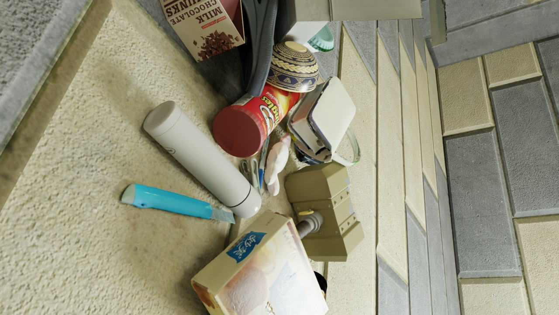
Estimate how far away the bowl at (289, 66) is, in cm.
71.6
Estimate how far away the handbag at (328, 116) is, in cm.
80.0
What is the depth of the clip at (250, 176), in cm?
68.6
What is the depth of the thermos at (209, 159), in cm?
58.2
